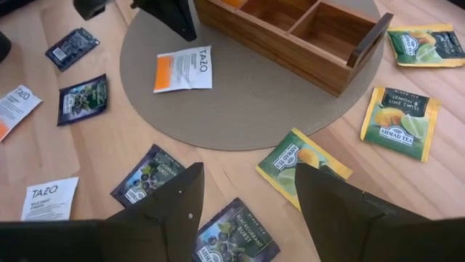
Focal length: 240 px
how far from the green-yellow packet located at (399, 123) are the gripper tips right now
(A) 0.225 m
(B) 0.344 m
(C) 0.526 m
(A)
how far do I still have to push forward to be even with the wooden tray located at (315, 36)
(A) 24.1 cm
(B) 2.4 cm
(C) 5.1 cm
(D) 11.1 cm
(A)
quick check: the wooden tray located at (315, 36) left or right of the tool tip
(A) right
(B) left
(A)
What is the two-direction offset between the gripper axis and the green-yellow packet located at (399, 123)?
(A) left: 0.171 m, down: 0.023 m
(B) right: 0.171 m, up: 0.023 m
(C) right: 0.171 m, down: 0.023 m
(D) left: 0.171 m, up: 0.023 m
(C)
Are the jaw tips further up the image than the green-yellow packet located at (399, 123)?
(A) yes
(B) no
(B)
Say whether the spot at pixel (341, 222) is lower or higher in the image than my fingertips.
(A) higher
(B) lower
(B)
